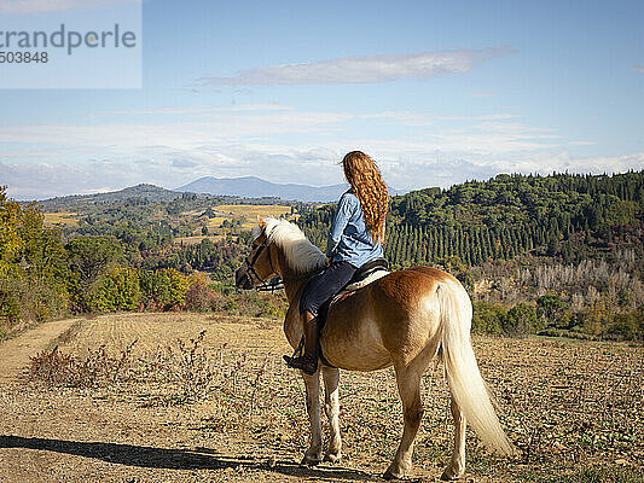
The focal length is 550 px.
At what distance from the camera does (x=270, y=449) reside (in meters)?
7.23

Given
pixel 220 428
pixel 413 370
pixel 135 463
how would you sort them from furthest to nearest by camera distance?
pixel 220 428 → pixel 135 463 → pixel 413 370

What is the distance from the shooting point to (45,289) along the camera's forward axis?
32.1 m

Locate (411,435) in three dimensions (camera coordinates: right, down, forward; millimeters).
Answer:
(861, 1866, 5335)

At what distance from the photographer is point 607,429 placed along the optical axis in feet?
26.7

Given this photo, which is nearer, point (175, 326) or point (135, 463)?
point (135, 463)

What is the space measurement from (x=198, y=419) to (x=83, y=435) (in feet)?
5.67

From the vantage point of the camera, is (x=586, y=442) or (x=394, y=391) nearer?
(x=586, y=442)

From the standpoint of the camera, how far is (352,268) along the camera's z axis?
5925 mm

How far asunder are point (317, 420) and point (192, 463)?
1.66m

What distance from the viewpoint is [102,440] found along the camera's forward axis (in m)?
7.82

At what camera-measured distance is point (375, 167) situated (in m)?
5.94

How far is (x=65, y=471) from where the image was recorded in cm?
636

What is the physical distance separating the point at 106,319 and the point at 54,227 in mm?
13858

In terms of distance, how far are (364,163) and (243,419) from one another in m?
5.04

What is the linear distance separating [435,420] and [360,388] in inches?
134

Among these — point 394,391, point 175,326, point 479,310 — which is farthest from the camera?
point 479,310

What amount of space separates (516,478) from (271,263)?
368 cm

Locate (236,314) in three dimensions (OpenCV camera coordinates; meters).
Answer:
(-5.87, 5.00, 37.94)

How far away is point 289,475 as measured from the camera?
602 centimetres

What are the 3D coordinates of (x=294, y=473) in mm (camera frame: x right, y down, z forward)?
(-303, 2538, 6051)

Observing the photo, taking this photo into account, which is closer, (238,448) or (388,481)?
(388,481)

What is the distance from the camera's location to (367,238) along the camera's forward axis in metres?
5.94
